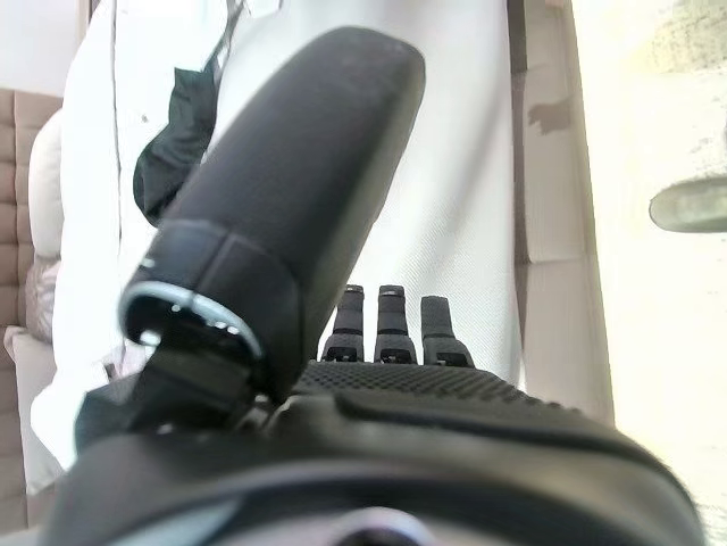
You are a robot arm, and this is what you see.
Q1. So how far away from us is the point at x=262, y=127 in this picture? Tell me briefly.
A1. The depth of the point at x=262, y=127 is 6.2 cm.

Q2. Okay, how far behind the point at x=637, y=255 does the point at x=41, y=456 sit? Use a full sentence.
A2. The point at x=41, y=456 is more remote from the camera than the point at x=637, y=255 by 117.3 cm.

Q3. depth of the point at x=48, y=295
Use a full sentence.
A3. From the lens, the point at x=48, y=295 is about 167.6 cm away.

